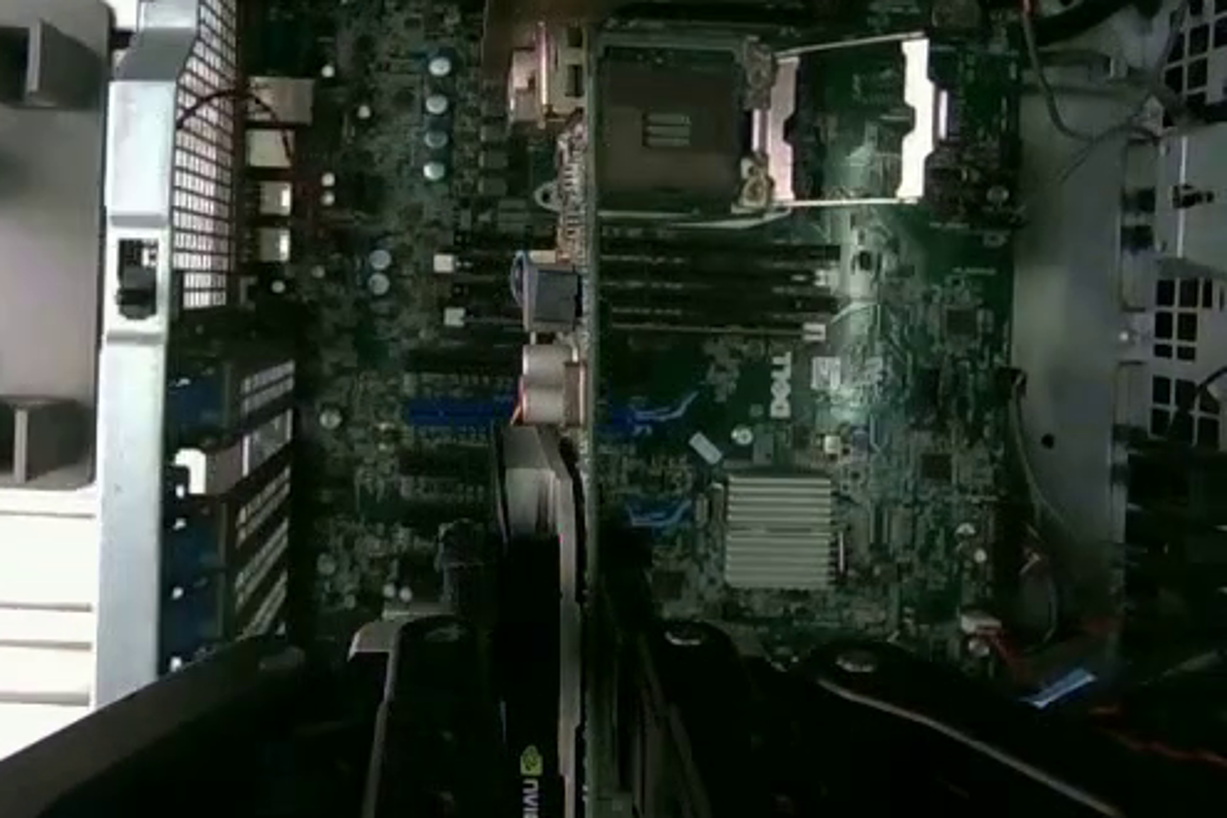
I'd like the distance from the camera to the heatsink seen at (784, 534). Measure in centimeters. Roughly 38.4 cm from the viewpoint.
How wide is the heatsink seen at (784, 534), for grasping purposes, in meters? Something like 0.041 m.
